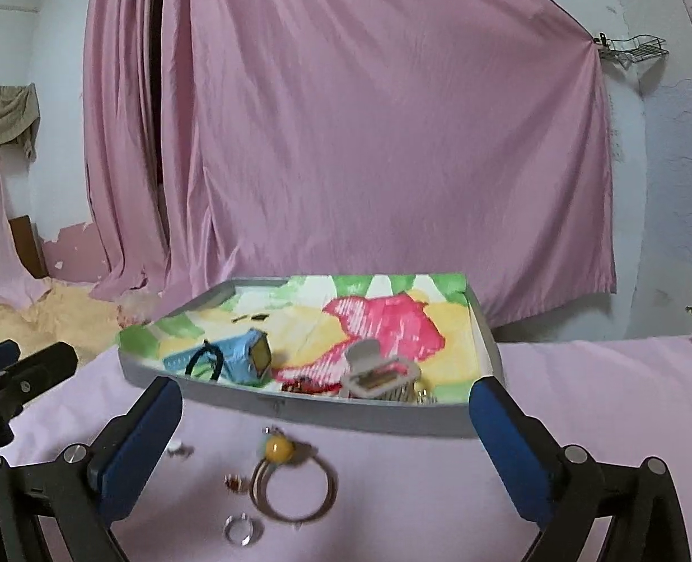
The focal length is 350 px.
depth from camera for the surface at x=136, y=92 Around 111.6 cm
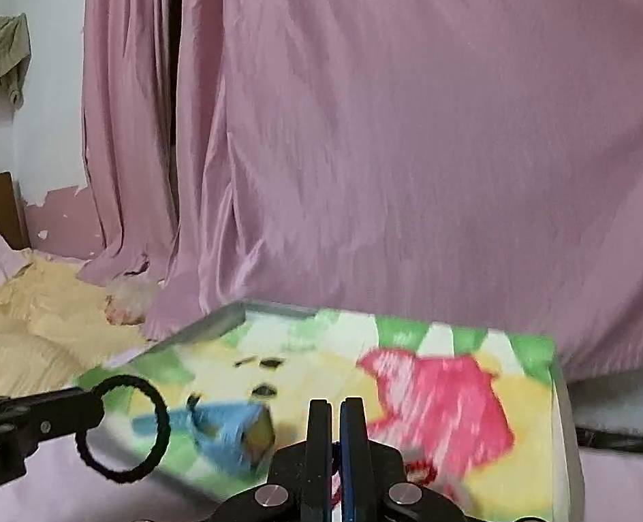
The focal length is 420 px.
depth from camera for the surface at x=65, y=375 Around 82.3 cm
